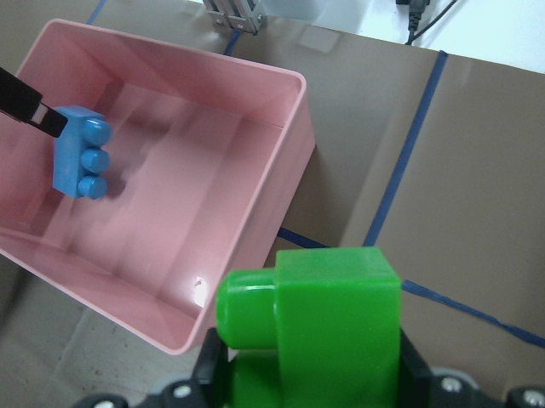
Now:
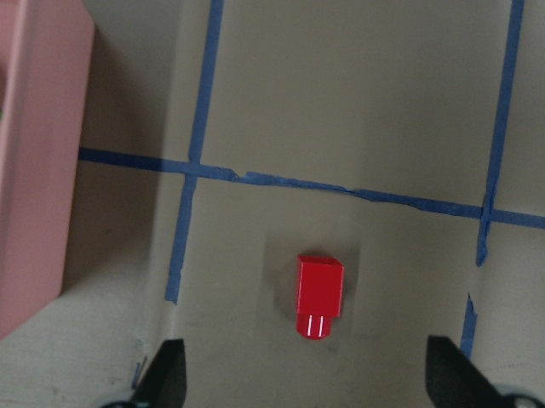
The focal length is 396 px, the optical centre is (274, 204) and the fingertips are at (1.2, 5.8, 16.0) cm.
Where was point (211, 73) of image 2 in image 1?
[393, 193]
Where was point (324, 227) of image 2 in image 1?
[469, 352]
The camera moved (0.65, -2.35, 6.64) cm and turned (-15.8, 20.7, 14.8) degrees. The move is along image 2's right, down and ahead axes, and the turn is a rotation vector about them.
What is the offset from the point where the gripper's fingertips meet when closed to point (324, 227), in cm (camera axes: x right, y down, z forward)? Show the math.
In image 1: (469, 352)
Lens distortion: small
With the camera's turn undone = (469, 352) rotated by (15.8, -20.7, -14.8) degrees = (321, 199)
Shift in y = 199 - 227 = -28 px
Pixels from centre = 199 - 204 = -5 px
Depth = (focal length * move down - pixels from centre * move ahead) / shift = (396 * (-2.35) - (-5) * 6.64) / (-28) = (-930.6 - (-33.2)) / (-28) = -897.4 / (-28) = 32.0 cm
Right of the camera = (x - centre x) * depth / focal length = (324 - 274) * 32.0 / 396 = 4.0 cm
Down from the camera = (y - centre y) * depth / focal length = (227 - 204) * 32.0 / 396 = 1.9 cm
Offset = (right, down, depth) - fingertips = (4.0, 1.9, 32.0) - (1.2, 5.8, 16.0) = (2.8, -3.9, 16.0) cm
Would closing now pinch that exact spot? no
